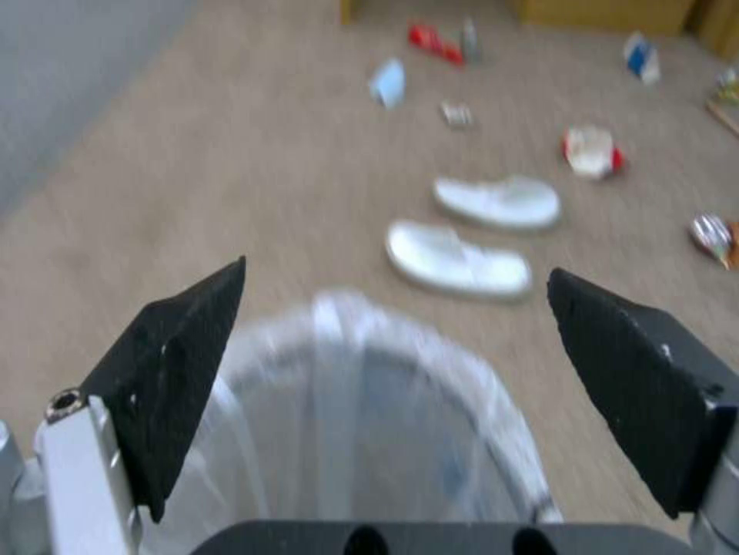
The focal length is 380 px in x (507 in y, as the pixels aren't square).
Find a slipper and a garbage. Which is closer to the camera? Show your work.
Slipper: pixel (429, 253), depth ≈ 66.3 cm
Garbage: pixel (640, 52), depth ≈ 115.4 cm
Depths: 66.3 < 115.4
Closer to the camera: slipper
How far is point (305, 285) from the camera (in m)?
0.65
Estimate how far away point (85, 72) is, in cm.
103.7
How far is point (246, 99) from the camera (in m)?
0.98
